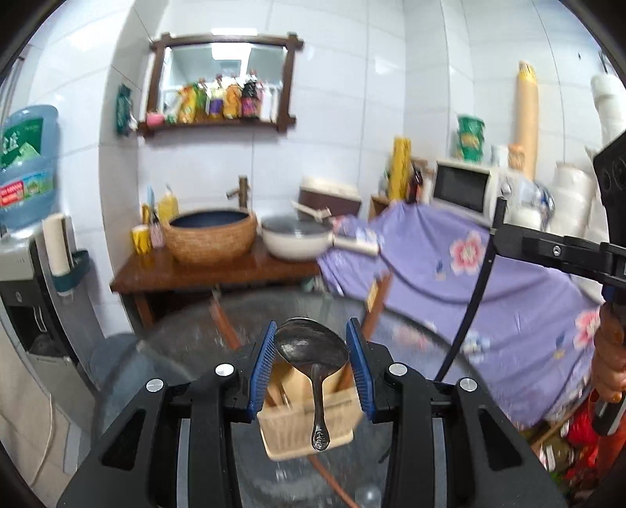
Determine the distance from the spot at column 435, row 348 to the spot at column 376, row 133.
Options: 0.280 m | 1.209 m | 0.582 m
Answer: 1.209 m
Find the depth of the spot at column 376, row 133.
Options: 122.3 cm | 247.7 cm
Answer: 122.3 cm
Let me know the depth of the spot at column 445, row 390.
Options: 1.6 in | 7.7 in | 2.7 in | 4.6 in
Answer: 2.7 in
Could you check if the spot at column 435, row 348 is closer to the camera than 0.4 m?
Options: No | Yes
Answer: No
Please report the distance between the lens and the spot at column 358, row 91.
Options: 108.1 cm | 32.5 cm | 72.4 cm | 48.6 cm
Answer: 108.1 cm
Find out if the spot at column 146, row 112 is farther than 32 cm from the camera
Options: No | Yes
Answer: Yes
